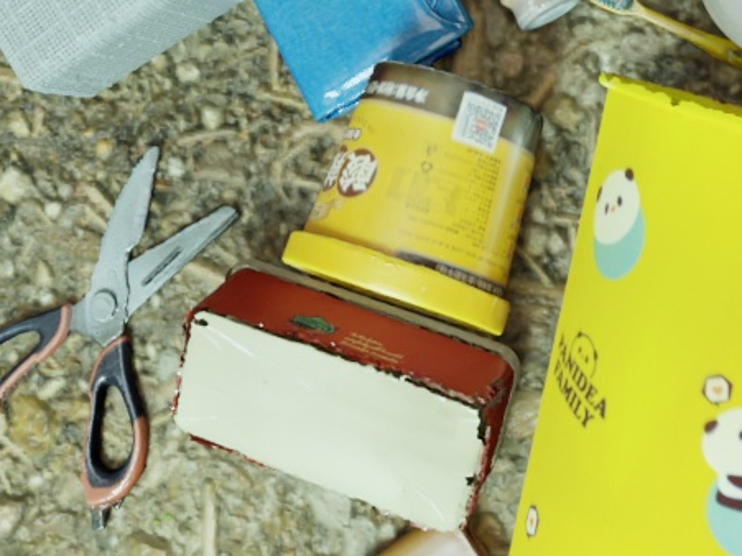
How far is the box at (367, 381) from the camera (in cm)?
78.1
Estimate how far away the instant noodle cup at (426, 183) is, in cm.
77.3
